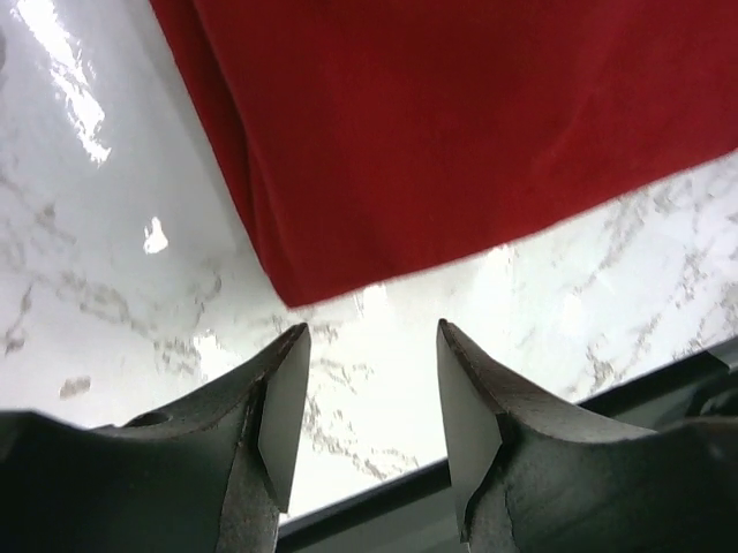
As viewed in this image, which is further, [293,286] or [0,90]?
[293,286]

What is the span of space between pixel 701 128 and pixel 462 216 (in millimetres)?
100

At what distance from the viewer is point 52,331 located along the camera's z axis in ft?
0.451

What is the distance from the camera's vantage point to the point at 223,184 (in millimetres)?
130

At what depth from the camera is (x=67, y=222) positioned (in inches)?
4.79

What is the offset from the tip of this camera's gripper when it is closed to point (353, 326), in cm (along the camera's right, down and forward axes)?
(-0.7, 0.1, 3.0)

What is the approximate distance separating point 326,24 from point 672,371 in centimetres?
33.0

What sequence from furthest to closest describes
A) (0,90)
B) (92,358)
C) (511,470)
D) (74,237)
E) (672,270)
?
(672,270) > (92,358) > (74,237) > (0,90) > (511,470)

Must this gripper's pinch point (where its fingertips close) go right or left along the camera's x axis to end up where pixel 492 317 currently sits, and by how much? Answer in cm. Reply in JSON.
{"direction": "right", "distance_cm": 5.5}

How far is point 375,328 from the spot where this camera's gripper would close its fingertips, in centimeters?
3.5

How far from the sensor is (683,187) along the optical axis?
0.656 ft

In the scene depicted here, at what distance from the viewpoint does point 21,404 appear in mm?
148

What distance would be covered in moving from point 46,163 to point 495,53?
0.121 meters

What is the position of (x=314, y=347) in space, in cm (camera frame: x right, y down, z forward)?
(-2.4, 2.7, 17.8)

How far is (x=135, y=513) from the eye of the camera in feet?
0.163

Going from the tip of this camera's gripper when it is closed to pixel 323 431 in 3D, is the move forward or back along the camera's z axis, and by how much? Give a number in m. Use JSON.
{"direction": "forward", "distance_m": 0.061}

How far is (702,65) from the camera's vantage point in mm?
149

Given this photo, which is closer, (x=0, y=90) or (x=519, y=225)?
(x=0, y=90)

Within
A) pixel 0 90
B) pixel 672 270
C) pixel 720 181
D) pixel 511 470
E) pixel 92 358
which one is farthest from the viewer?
pixel 672 270

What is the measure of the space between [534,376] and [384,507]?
122 millimetres

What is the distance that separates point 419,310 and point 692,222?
0.145m

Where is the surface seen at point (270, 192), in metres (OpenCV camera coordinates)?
(-0.030, -0.024, 0.128)

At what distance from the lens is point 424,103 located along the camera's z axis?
12.7 centimetres

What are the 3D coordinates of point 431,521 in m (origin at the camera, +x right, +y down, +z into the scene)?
(0.038, 0.162, 0.299)

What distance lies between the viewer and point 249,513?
80 mm

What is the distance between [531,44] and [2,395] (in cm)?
19.3
